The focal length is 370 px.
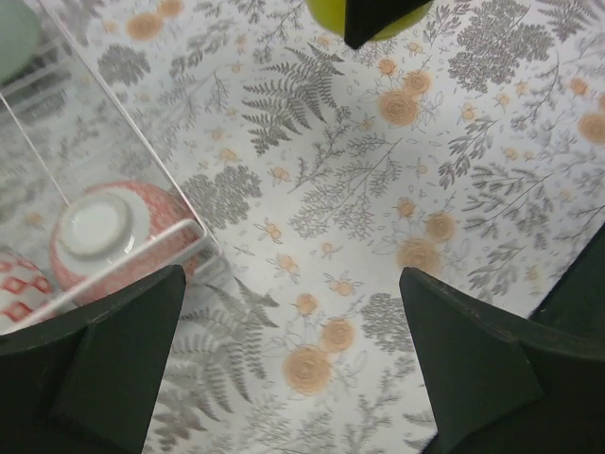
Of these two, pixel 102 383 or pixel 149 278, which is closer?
pixel 102 383

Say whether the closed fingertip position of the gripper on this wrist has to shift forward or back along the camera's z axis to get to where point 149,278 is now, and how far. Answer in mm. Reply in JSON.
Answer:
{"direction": "back", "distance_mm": 24}

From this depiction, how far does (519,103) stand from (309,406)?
39.0cm

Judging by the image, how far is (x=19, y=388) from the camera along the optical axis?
63 millimetres

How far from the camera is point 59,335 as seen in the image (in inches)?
3.11

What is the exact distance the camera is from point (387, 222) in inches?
14.47

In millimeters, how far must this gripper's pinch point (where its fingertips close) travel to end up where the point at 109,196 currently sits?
179

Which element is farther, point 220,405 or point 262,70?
point 262,70

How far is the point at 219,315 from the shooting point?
0.339 m

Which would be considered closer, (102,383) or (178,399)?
(102,383)

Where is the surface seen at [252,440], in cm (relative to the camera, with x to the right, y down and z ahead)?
(-3.5, 17.6, 30.8)

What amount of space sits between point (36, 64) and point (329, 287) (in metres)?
0.414

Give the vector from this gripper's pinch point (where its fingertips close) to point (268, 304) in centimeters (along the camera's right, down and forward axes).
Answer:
(-2.3, 5.0, 19.3)

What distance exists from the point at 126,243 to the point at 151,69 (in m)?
0.261

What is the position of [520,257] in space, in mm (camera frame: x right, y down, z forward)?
(220, 27, 359)

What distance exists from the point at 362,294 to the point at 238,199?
0.501 feet

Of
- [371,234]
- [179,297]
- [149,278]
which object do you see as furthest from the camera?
[371,234]

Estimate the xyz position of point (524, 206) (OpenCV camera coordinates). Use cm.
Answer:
(23.4, -2.4, 37.5)

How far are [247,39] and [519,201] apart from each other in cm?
35.1

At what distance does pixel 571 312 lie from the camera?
1.124ft

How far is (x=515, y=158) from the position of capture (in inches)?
15.39

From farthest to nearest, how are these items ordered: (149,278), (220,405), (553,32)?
(553,32), (220,405), (149,278)

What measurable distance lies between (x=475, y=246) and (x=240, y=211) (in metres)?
0.233

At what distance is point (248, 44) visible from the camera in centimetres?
43.1

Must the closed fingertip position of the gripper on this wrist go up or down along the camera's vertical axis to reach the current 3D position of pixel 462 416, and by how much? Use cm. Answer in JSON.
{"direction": "down", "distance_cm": 3.0}

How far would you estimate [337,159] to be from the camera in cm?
38.8

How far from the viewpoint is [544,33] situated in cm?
44.2
